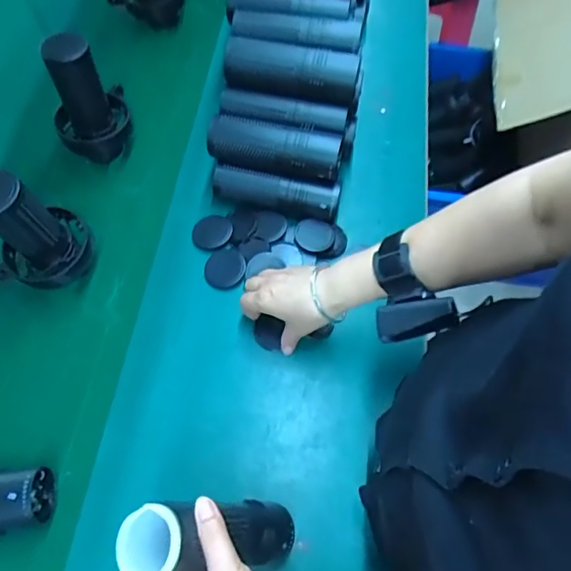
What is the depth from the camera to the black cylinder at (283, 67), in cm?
60.7
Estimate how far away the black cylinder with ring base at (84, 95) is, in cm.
64.8
